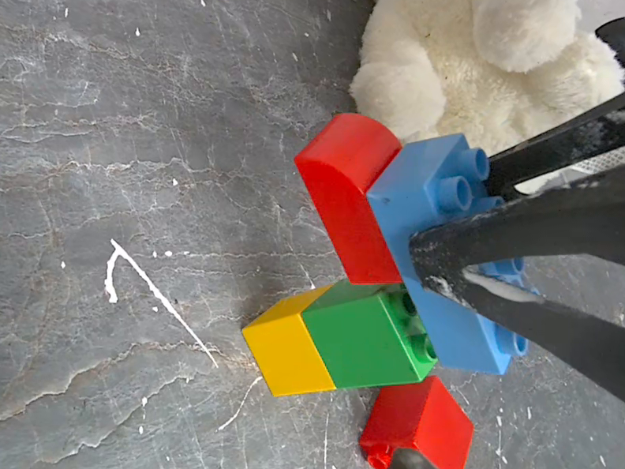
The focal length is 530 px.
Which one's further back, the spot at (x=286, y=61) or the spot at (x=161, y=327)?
The spot at (x=286, y=61), I'd say.
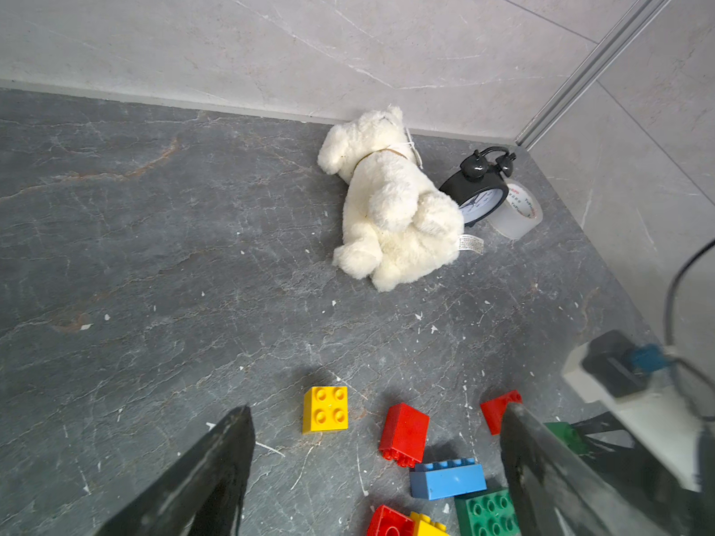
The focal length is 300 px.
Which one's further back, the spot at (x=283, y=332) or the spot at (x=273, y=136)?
The spot at (x=273, y=136), I'd say.
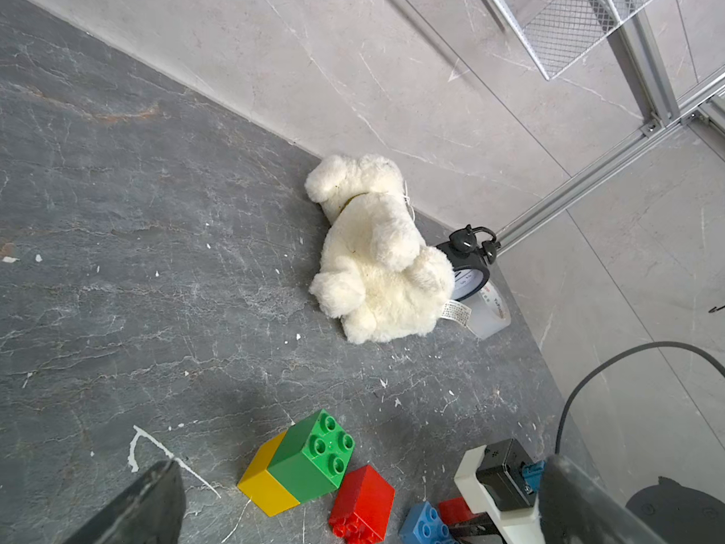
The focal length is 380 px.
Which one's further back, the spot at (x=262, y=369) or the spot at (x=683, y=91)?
The spot at (x=683, y=91), I'd say.
